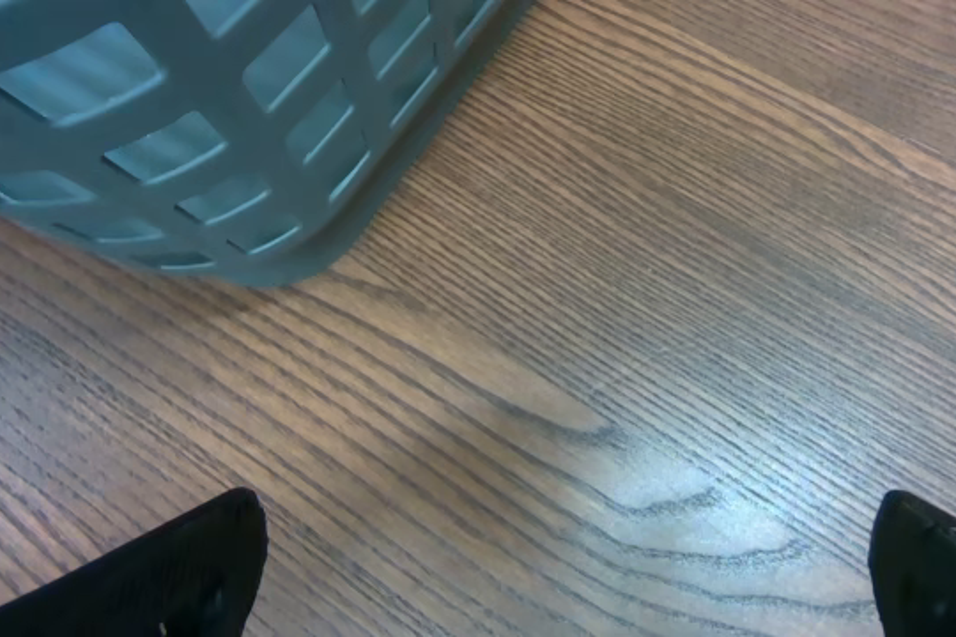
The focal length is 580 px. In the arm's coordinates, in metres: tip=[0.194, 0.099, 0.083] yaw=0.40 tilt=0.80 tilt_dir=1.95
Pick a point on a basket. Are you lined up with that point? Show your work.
Basket: at (216, 87)
Going straight down, the gripper lands at: (551, 523)
Offset right in the picture ~ -0.064 m
Offset up in the picture ~ 0.077 m
Picture right, in the arm's axes = (cos(yaw), sin(yaw)) = (cos(0.40), sin(0.40)) = (0.921, 0.389)
Picture up, in the arm's axes = (-sin(yaw), cos(yaw)) = (-0.389, 0.921)
Move = offset right * picture right + offset up * picture up = -0.064 * (0.921, 0.389) + 0.077 * (-0.389, 0.921) = (-0.089, 0.046) m
Target = tip + move = (0.194, 0.099) + (-0.089, 0.046) = (0.105, 0.145) m
Length of the move = sqrt((-0.089)**2 + 0.046**2) = 0.100 m
Lined up (within 0.02 m)? 0.100 >= 0.02, so no
